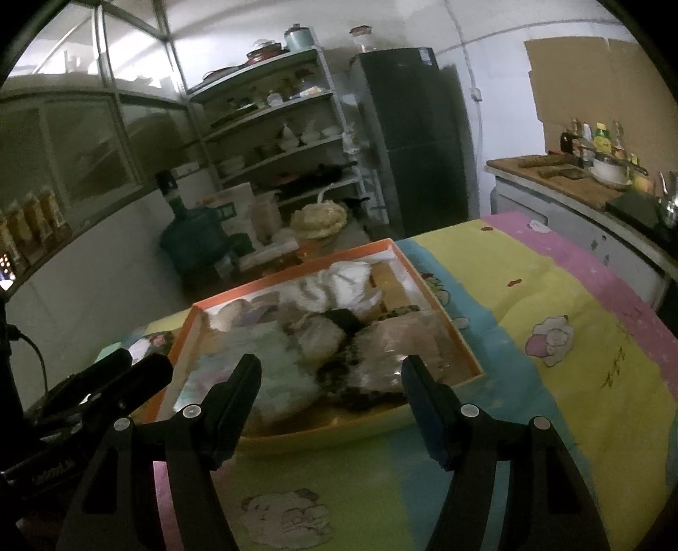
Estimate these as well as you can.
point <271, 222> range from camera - 137.3cm
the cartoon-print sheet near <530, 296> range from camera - 21.6cm
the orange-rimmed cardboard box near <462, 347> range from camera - 17.1cm
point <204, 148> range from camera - 149.5cm
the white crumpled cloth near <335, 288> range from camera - 22.8cm
